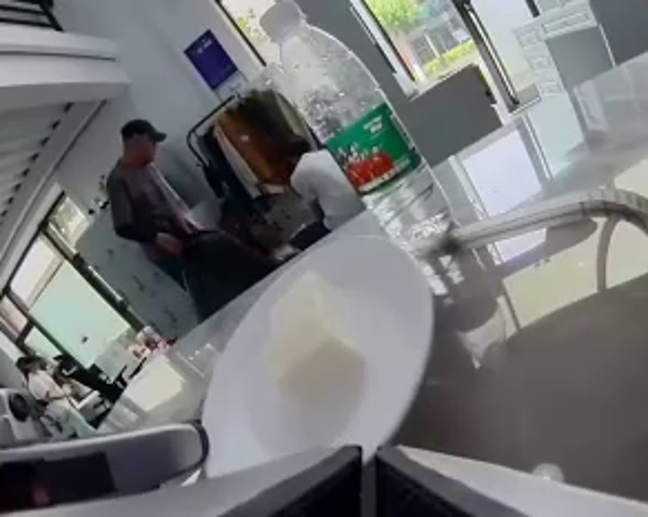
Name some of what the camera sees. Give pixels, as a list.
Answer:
- plate (371, 305)

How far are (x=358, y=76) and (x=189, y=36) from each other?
3.252 meters

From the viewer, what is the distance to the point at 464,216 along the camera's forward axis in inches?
10.99

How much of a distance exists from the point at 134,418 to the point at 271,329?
414mm

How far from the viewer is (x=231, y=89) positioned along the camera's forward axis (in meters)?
2.788

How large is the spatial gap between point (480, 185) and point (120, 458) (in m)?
0.351

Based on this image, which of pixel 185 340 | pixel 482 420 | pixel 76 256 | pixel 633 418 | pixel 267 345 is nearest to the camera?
pixel 633 418

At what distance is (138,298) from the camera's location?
3255 mm

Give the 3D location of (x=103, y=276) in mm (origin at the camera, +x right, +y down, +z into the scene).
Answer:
(-2279, 158, 3192)

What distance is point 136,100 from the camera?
9.398 feet

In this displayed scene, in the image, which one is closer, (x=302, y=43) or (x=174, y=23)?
(x=302, y=43)

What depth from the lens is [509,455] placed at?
0.345 feet

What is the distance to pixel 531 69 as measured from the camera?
2.367 meters

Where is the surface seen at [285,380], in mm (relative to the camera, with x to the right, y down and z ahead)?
(-20, 61, 161)

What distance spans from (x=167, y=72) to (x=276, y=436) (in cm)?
345.5

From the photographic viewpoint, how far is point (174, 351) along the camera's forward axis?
58.2 centimetres

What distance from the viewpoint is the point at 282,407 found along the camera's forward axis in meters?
0.154

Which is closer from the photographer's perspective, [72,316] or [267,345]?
[267,345]
